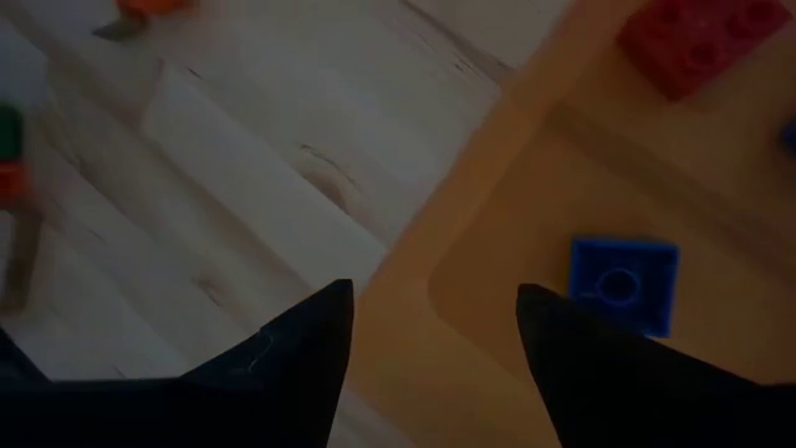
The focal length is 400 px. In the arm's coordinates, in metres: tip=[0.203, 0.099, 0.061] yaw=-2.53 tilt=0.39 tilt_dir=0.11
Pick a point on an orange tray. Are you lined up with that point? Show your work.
Orange tray: pixel (547, 174)
Going straight down, the gripper lands at: (481, 243)
Gap right in the image ≈ 0.024 m
Gap up in the image ≈ 0.029 m
Image right, in the arm's axes = (cos(yaw), sin(yaw)) = (cos(-2.53), sin(-2.53)) = (-0.819, -0.574)
Image up, in the arm's axes = (-sin(yaw), cos(yaw)) = (0.574, -0.819)
Move = gap right × image right + gap up × image up = 0.024 × (-0.819, -0.574) + 0.029 × (0.574, -0.819) = (-0.003, -0.038) m
Goal = tip + move = (0.203, 0.099) + (-0.003, -0.038) = (0.200, 0.061) m
Distance to move = √((-0.003)² + (-0.038)²) = 0.038 m
Lined up (within 0.02 m)? 0.038 ≥ 0.02, so no
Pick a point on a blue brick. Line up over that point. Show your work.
Blue brick: pixel (622, 284)
Going straight down, the gripper lands at: (481, 243)
Gap right in the image ≈ 0.052 m
Gap up in the image ≈ -0.007 m
Image right, in the arm's axes = (cos(yaw), sin(yaw)) = (cos(-2.53), sin(-2.53)) = (-0.819, -0.574)
Image up, in the arm's axes = (-sin(yaw), cos(yaw)) = (0.574, -0.819)
Move = gap right × image right + gap up × image up = 0.052 × (-0.819, -0.574) + (-0.007) × (0.574, -0.819) = (-0.047, -0.024) m
Goal = tip + move = (0.203, 0.099) + (-0.047, -0.024) = (0.156, 0.075) m
Distance to move = √((-0.047)² + (-0.024)²) = 0.053 m
Already lined up (within 0.02 m)? 0.053 ≥ 0.02, so no
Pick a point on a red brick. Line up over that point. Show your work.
Red brick: pixel (697, 37)
Going straight down, the gripper lands at: (481, 243)
Gap right in the image ≈ 0.065 m
Gap up in the image ≈ 0.074 m
Image right, in the arm's axes = (cos(yaw), sin(yaw)) = (cos(-2.53), sin(-2.53)) = (-0.819, -0.574)
Image up, in the arm's axes = (-sin(yaw), cos(yaw)) = (0.574, -0.819)
Move = gap right × image right + gap up × image up = 0.065 × (-0.819, -0.574) + 0.074 × (0.574, -0.819) = (-0.011, -0.098) m
Goal = tip + move = (0.203, 0.099) + (-0.011, -0.098) = (0.192, 0.001) m
Distance to move = √((-0.011)² + (-0.098)²) = 0.099 m
Already lined up (within 0.02 m)? 0.099 ≥ 0.02, so no
